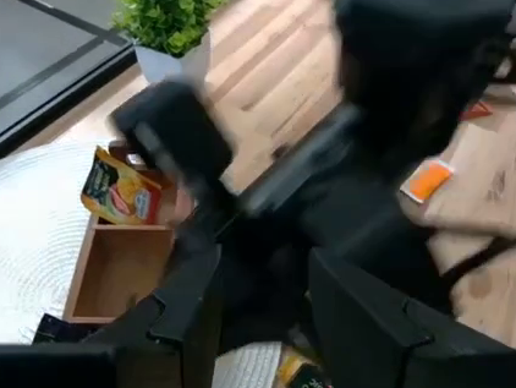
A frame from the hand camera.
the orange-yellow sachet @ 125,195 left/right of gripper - Left
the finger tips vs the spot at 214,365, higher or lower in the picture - Higher
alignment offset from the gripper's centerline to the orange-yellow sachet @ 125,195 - 0.111 meters left and 0.064 meters down
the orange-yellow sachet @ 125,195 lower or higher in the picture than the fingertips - Higher
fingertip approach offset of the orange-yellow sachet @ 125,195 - 0.238 meters
